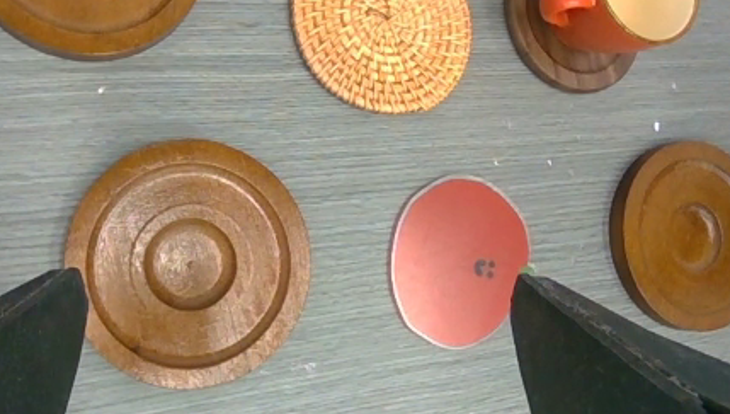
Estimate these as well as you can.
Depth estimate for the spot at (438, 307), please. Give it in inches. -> 14.8
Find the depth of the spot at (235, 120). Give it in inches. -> 13.5
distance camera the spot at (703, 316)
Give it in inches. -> 17.0
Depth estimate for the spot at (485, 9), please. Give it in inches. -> 15.8
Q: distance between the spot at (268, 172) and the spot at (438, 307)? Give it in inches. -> 4.4
